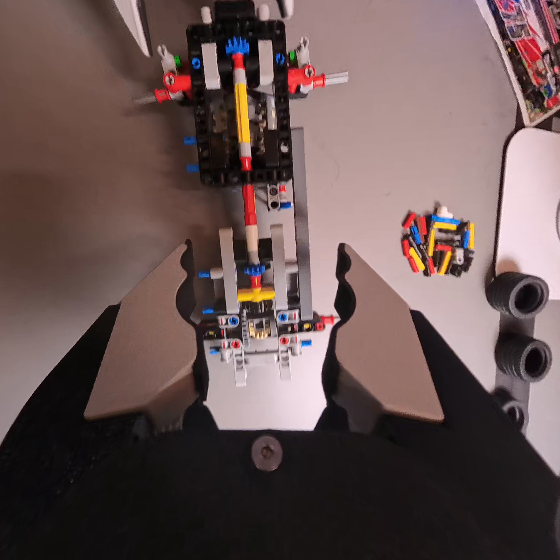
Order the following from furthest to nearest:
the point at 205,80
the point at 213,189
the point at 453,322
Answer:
the point at 453,322
the point at 213,189
the point at 205,80

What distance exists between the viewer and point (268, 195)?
170 mm

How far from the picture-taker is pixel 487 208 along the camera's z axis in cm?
26.8

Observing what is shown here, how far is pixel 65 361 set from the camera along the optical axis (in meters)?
0.069

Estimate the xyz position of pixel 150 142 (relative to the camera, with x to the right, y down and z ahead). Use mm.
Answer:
(-96, -102, 185)

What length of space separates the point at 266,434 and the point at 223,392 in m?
0.179

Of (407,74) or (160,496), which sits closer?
(160,496)

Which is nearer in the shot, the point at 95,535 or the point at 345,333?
the point at 95,535

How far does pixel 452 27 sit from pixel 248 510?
0.372m

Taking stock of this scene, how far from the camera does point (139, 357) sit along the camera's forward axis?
0.071 meters

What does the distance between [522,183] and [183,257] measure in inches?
13.28

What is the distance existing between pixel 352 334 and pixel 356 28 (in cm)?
27.0

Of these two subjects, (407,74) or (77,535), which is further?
(407,74)

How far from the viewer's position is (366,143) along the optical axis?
229 millimetres

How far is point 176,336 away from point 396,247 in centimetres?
22.3

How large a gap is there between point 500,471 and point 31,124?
0.907ft

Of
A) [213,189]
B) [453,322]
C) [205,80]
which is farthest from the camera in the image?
[453,322]

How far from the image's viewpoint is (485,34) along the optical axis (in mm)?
250

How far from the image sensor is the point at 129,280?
19.1cm

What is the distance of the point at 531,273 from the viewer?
0.285 meters

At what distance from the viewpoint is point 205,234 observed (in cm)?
20.2

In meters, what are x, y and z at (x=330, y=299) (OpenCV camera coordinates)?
(0.043, 0.016, 0.234)

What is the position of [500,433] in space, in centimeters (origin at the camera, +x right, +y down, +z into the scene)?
(4.7, 3.2, 6.1)
